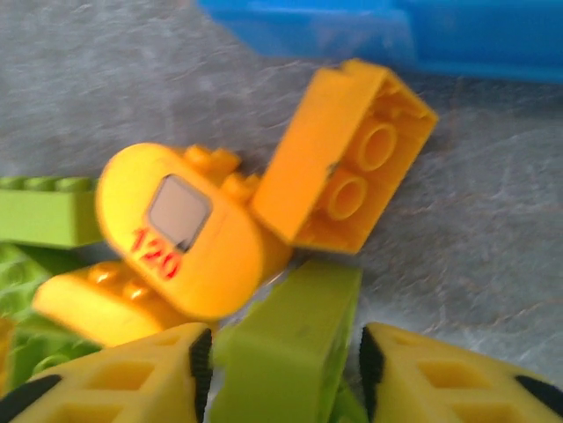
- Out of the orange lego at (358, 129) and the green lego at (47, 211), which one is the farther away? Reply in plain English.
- I'd go with the green lego.
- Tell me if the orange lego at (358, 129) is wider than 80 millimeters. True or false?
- false
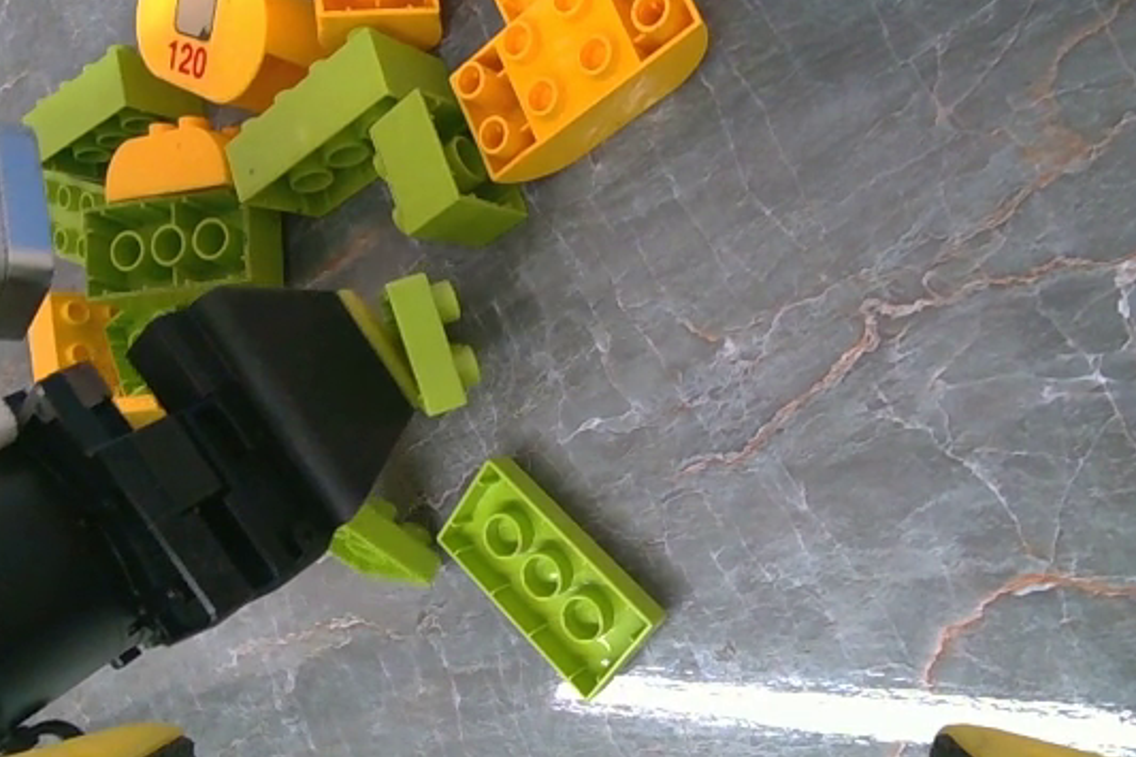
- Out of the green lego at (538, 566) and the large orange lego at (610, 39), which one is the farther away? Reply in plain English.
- I'd go with the green lego.
